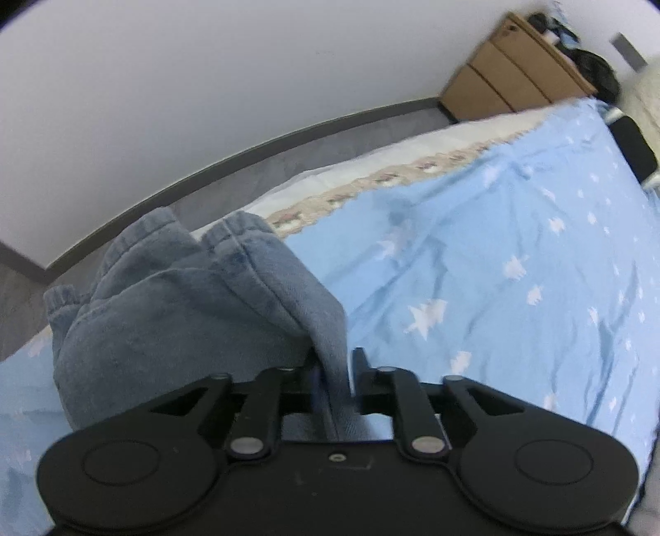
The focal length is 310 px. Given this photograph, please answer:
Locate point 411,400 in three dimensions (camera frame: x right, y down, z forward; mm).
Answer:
(21, 33, 81)

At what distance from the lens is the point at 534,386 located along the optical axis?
261 millimetres

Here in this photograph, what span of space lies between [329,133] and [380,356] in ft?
2.921

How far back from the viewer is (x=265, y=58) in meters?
0.513

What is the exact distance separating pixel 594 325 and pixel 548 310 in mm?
122

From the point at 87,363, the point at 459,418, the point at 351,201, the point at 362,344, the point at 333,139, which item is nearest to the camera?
the point at 459,418

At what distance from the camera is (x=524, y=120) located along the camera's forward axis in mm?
417

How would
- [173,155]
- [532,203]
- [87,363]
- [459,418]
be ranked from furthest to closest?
[173,155], [532,203], [87,363], [459,418]

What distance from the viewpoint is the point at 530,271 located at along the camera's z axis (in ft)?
0.967

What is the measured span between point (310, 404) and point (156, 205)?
33.08 inches

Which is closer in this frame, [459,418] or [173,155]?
[459,418]

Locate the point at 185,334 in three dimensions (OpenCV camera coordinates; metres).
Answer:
(-0.080, 0.027, 0.146)

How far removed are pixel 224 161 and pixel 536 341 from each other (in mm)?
820

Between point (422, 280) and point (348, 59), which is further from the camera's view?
point (348, 59)

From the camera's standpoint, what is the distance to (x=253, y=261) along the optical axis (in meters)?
0.136

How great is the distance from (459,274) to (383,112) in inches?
37.00

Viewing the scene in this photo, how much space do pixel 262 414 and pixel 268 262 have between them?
0.079 metres

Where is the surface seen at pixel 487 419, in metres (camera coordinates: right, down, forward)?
(0.037, 0.034, 0.065)

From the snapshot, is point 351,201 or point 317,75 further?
point 317,75

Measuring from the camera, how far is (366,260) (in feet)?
0.789

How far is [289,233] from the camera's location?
237 millimetres

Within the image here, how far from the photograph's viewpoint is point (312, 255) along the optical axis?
23.2 cm

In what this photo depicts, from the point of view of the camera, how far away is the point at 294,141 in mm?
862
